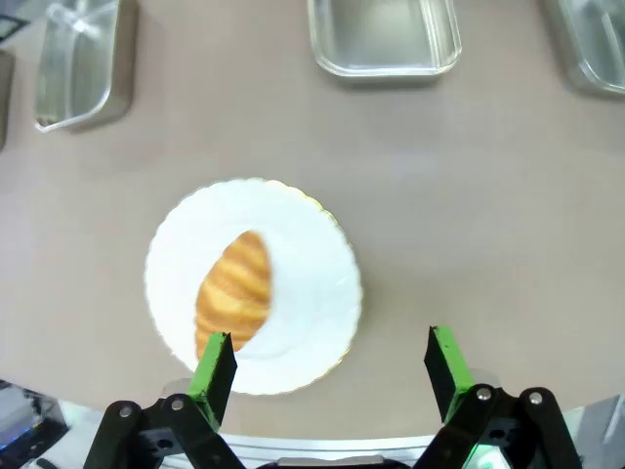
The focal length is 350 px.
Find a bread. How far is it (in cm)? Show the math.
Position in the image: (232, 303)
Edge pixels: (198, 293), (270, 296)
Span in the image = sqrt((270 - 198)**2 + (296 - 293)**2) = 72 px
Physical span ~ 6.7 cm
Distance = focal length * physical span / span in the image = 350 * 6.7 / 72 = 32.6 cm
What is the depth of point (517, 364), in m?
0.328
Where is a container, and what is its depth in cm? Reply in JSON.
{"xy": [85, 78], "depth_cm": 34.4}
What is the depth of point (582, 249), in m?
0.307
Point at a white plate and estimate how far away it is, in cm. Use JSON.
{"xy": [307, 332], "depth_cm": 34.0}
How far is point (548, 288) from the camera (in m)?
0.316
